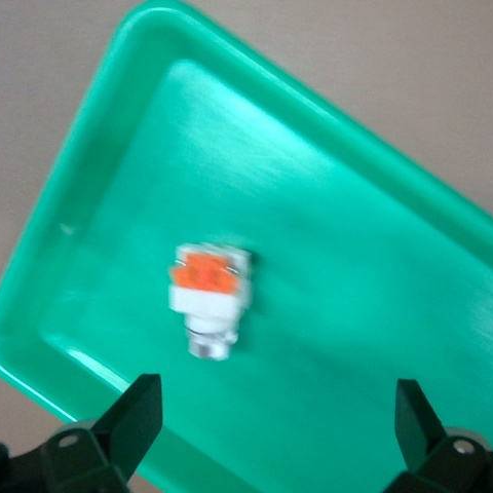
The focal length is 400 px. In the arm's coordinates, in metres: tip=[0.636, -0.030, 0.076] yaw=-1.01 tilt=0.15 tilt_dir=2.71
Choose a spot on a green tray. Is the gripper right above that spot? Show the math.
Green tray: pixel (386, 281)
Going straight down, the gripper lands at: (303, 330)
Error right in the picture ≈ 0.049 m
Error up in the picture ≈ 0.032 m
Picture right, in the arm's axes = (cos(yaw), sin(yaw)) = (cos(-1.01), sin(-1.01)) = (0.532, -0.847)
Picture up, in the arm's axes = (-sin(yaw), cos(yaw)) = (0.847, 0.532)
Move = error right · picture right + error up · picture up = 0.049 · (0.532, -0.847) + 0.032 · (0.847, 0.532) = (0.053, -0.024) m
Target = tip + move = (0.636, -0.030) + (0.053, -0.024) = (0.689, -0.054) m
Length of the move = √(0.053² + (-0.024)²) = 0.058 m
Lined up (within 0.02 m)? 0.058 ≥ 0.02, so no
